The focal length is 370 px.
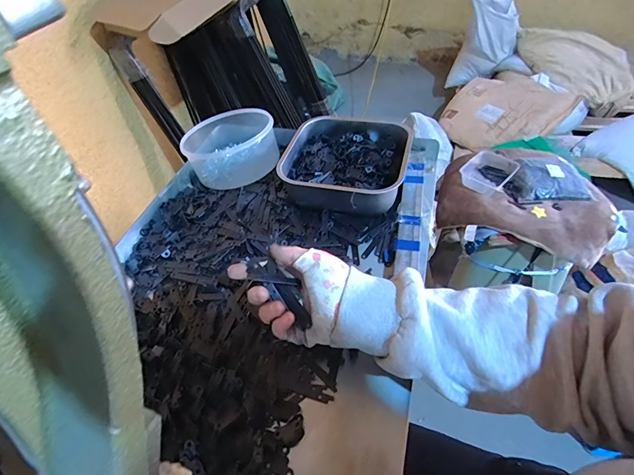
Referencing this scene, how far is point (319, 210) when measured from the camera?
53.7 centimetres

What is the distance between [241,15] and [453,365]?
1391mm

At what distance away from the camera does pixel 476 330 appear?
313mm

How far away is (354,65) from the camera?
2.547 meters

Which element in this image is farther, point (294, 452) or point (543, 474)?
point (543, 474)

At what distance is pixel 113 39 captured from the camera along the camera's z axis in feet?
3.925

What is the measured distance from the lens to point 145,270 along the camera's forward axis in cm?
49.4

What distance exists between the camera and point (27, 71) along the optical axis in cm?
96.6

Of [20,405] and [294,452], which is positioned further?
[294,452]

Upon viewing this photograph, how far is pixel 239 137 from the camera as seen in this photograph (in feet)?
2.171

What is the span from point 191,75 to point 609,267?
5.323 ft

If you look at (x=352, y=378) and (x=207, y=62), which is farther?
(x=207, y=62)

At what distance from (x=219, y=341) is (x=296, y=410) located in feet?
0.375

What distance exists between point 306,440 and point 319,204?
0.983ft

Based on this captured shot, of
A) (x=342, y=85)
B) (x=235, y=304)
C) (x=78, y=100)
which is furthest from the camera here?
(x=342, y=85)

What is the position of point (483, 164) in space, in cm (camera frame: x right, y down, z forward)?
(46.3, -20.4, 102.3)

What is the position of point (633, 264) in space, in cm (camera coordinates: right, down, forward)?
(93.3, 7.8, 108.5)

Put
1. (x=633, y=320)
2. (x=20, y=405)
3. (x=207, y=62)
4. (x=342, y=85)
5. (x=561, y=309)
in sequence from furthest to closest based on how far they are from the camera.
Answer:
(x=342, y=85)
(x=207, y=62)
(x=561, y=309)
(x=633, y=320)
(x=20, y=405)

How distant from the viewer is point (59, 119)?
1079 millimetres

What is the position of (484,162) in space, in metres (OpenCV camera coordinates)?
(0.468, -0.210, 1.027)

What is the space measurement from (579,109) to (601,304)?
186.0 cm

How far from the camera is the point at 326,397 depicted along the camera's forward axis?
372 millimetres

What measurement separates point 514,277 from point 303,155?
27.37 inches
